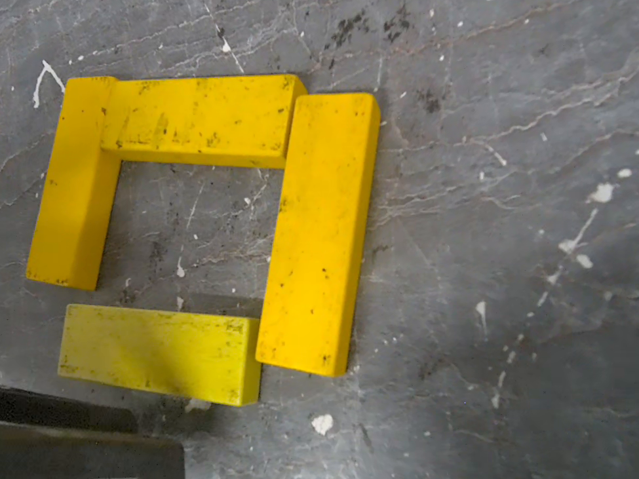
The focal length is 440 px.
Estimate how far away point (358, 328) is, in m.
0.152
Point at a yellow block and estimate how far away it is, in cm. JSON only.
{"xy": [317, 247], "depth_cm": 14.6}
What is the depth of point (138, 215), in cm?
19.5
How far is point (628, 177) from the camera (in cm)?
12.9
